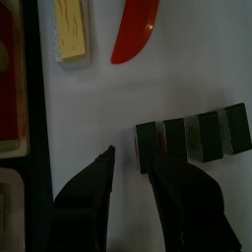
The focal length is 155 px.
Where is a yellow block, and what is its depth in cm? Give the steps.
Pixel: (71, 29)
Edges: (54, 34), (89, 33)
Apparent size = sqrt((89 - 54)**2 + (34 - 33)**2) = 35 px
True size ~ 4.1 cm
Distance from the camera = focal length * true size / apparent size = 155 * 4.1 / 35 = 18.2 cm
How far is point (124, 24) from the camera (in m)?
0.203
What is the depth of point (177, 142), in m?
0.166
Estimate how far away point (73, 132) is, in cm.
20.7
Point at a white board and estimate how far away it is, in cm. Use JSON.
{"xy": [166, 79], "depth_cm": 20.8}
